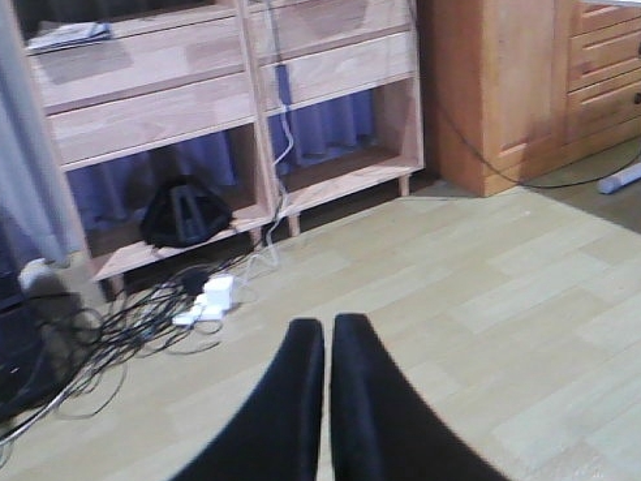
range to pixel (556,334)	1468 millimetres
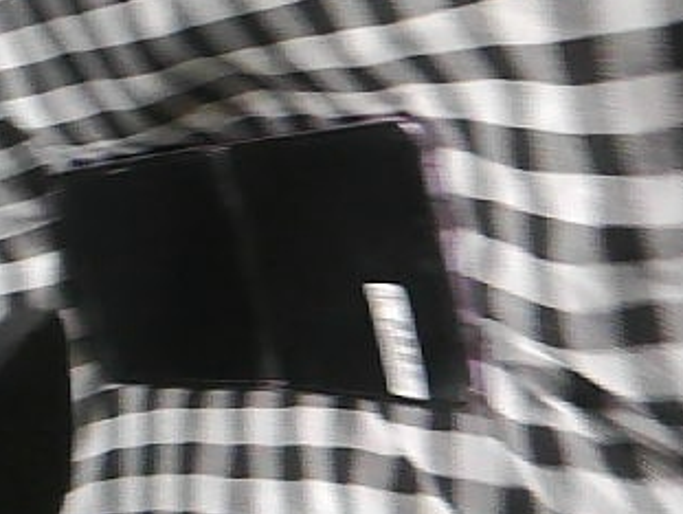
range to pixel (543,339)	242 millimetres
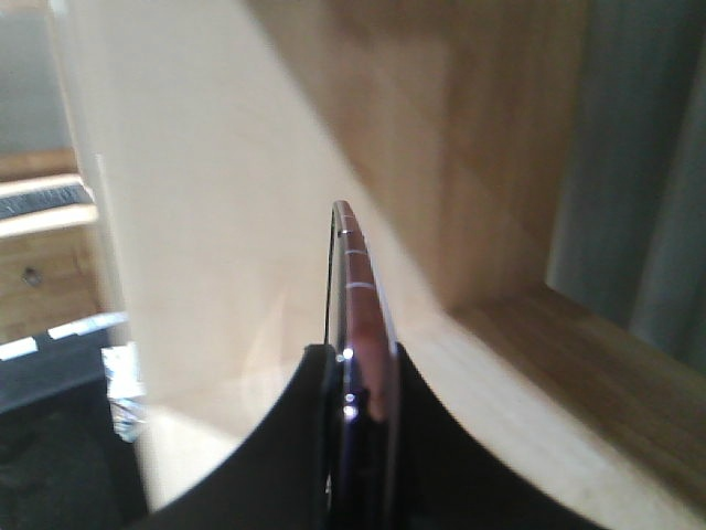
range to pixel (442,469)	71 millimetres
